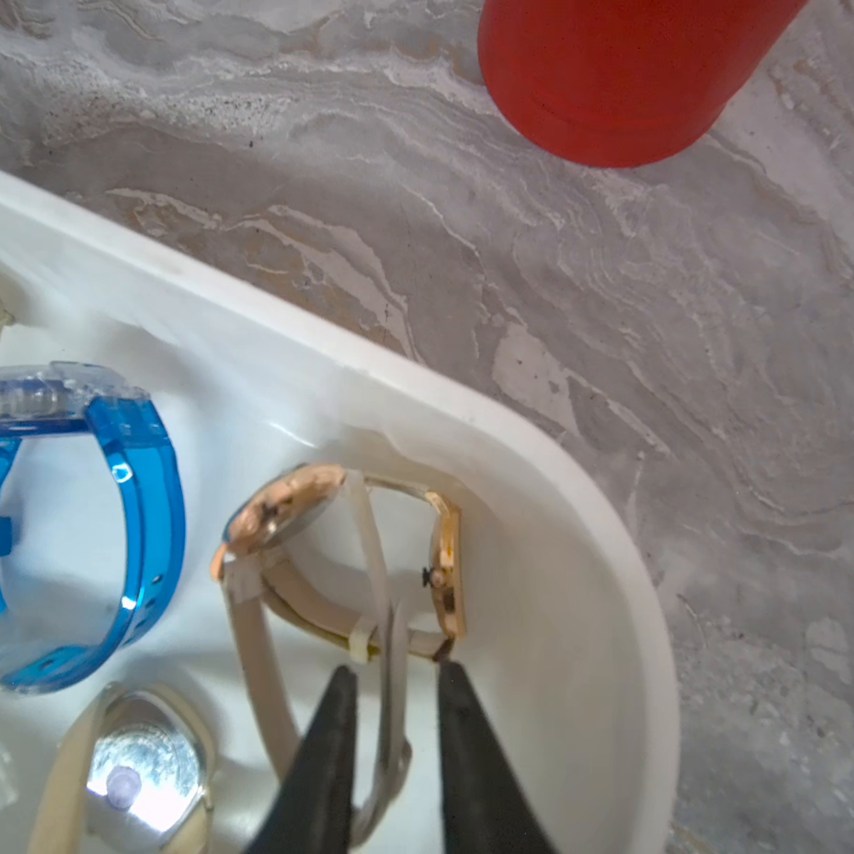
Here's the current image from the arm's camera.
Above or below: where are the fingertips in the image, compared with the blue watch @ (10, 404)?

below

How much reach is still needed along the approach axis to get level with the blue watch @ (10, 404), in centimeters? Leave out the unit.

4.0

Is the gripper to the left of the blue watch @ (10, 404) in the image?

no

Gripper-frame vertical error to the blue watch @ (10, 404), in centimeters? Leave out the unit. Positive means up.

4.0

